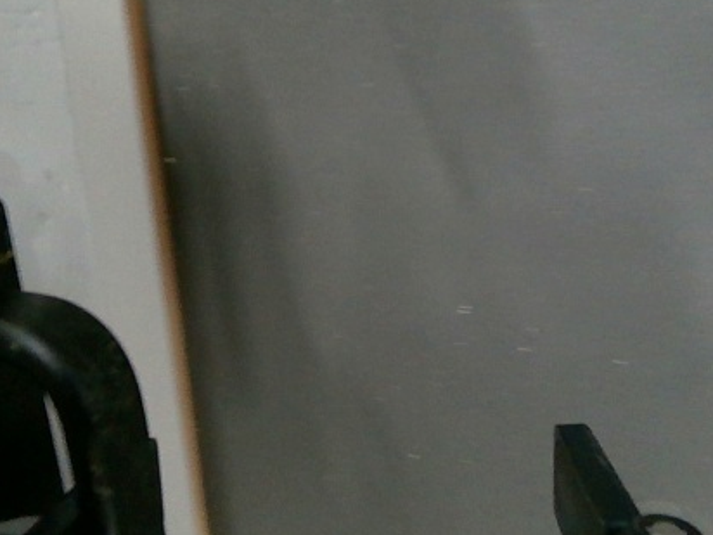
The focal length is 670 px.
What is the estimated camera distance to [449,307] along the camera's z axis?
0.852ft

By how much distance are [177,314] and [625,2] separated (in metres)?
0.216

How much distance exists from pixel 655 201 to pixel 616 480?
0.125 m

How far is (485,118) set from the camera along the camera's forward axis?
0.231 metres

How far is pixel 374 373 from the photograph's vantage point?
28.1 cm

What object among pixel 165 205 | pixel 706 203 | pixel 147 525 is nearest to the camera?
pixel 147 525

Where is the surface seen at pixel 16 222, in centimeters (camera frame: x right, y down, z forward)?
(-10.5, -1.4, 21.4)

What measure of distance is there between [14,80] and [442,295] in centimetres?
16.2

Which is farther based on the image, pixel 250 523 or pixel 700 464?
pixel 250 523

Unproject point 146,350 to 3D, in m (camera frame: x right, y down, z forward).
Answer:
(-0.084, 0.033, 0.278)

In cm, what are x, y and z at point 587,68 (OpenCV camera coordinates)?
(7.7, -6.6, 21.3)

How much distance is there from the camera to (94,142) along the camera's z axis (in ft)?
0.796

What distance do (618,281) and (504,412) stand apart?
0.071 m

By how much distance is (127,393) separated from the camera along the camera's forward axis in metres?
0.172

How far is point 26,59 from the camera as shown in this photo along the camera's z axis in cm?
21.2

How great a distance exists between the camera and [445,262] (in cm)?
25.4

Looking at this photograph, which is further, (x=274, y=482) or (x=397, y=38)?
(x=274, y=482)

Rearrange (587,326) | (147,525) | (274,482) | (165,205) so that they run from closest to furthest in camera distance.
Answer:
(147,525) → (587,326) → (165,205) → (274,482)

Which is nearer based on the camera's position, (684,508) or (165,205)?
(684,508)

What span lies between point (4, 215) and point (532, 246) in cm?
17.3

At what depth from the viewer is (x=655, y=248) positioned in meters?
0.225

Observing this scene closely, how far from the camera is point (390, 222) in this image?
0.842ft

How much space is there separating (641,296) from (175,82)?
0.196m
